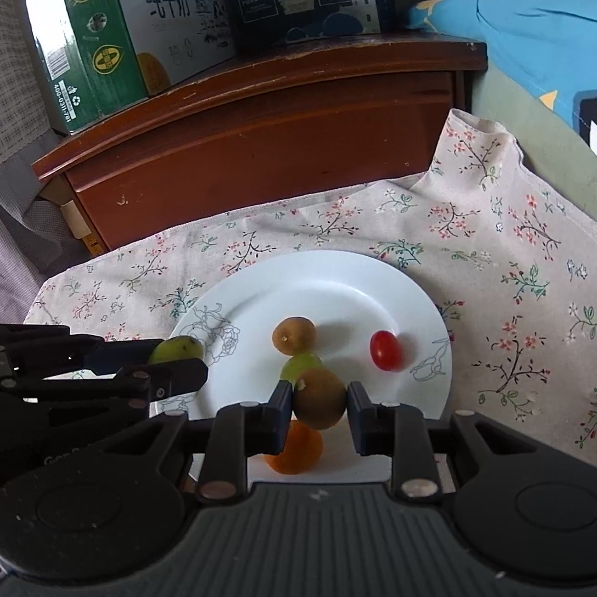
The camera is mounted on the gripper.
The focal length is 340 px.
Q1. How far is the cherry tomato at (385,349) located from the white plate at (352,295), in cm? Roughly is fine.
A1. Roughly 7 cm in a straight line.

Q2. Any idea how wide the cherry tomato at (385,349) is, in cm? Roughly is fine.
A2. 2 cm

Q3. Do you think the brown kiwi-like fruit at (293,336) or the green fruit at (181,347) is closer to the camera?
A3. Looks like the green fruit.

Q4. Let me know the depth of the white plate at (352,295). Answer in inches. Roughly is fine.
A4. It's roughly 10 in from the lens.

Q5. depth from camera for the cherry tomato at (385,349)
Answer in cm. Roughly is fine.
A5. The cherry tomato at (385,349) sits about 21 cm away.

